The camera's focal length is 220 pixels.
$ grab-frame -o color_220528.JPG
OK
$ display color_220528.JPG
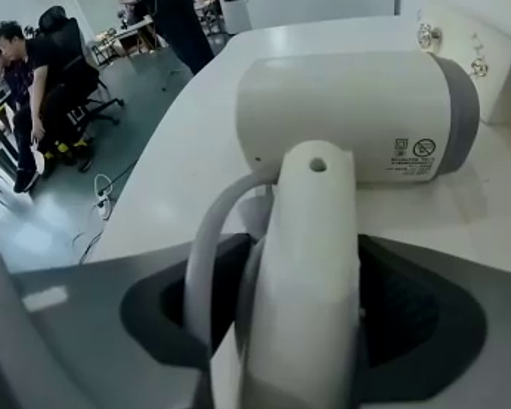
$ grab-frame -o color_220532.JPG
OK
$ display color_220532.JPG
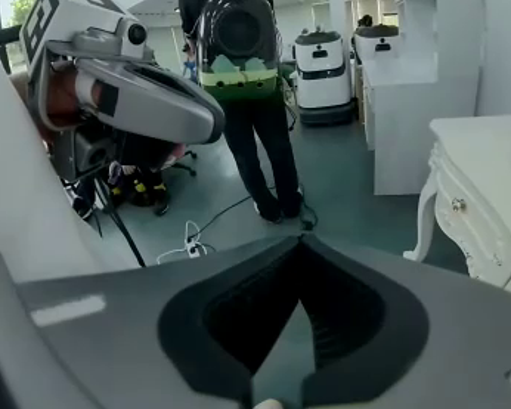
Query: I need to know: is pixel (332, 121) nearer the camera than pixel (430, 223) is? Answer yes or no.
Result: no
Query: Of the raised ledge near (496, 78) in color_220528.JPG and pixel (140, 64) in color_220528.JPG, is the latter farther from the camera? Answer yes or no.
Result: yes
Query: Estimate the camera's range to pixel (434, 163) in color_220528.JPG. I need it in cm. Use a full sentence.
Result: The photo places pixel (434, 163) in color_220528.JPG at a depth of 8.9 cm.
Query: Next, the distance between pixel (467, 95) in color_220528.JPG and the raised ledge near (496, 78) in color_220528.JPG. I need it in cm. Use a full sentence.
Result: The raised ledge near (496, 78) in color_220528.JPG lies at a distance from pixel (467, 95) in color_220528.JPG of about 7.4 cm.
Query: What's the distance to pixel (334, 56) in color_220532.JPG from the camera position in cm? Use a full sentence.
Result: The range from the camera to pixel (334, 56) in color_220532.JPG is 193.3 cm.
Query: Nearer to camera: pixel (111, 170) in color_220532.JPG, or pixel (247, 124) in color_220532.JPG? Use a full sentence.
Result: Between pixel (111, 170) in color_220532.JPG and pixel (247, 124) in color_220532.JPG, the lens is nearest to pixel (247, 124) in color_220532.JPG.
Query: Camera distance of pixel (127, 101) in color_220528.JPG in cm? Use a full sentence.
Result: The camera depth at pixel (127, 101) in color_220528.JPG is 224.7 cm.
